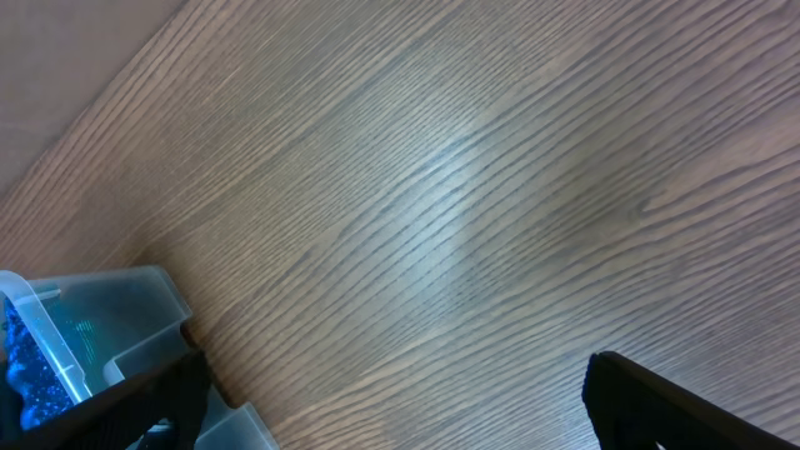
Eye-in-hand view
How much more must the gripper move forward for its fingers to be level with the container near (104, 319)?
Along the gripper's pointing direction, the container near (104, 319) lies ahead of the fingertips by 7.6 in.
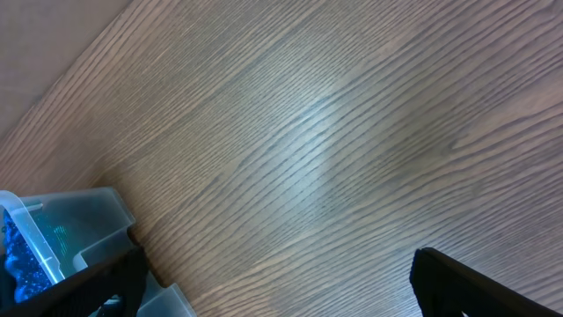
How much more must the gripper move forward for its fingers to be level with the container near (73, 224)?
Along the gripper's pointing direction, the container near (73, 224) lies ahead of the fingertips by 7.6 in.
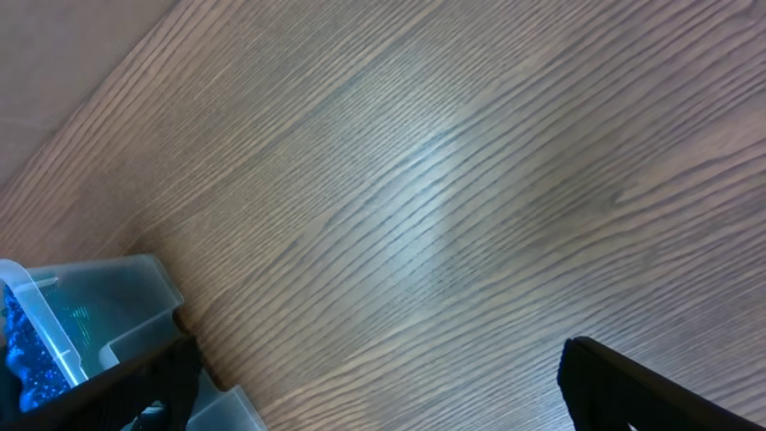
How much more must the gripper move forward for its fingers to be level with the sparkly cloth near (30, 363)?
Along the gripper's pointing direction, the sparkly cloth near (30, 363) lies ahead of the fingertips by 6.0 in.
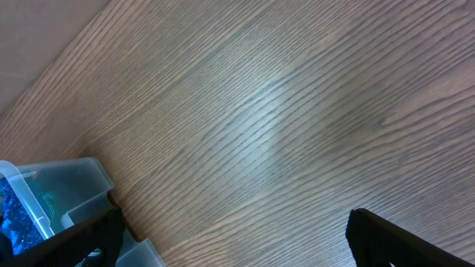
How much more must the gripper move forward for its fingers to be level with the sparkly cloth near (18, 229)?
Along the gripper's pointing direction, the sparkly cloth near (18, 229) lies ahead of the fingertips by 6.0 in.
